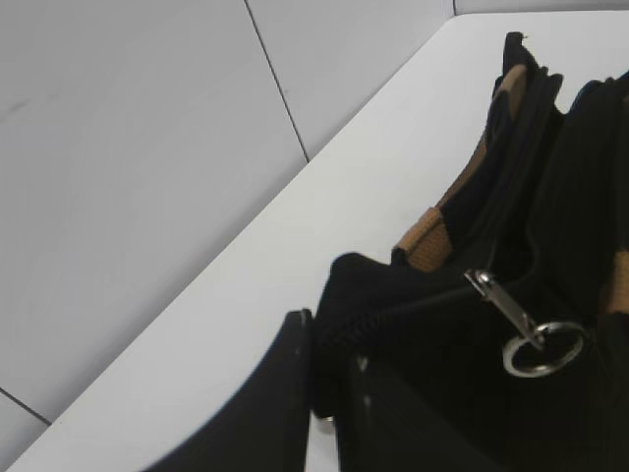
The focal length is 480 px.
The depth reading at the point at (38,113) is 38 cm.
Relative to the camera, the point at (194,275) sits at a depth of 54 cm.
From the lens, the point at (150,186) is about 47 cm away.
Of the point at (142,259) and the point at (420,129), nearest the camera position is the point at (142,259).
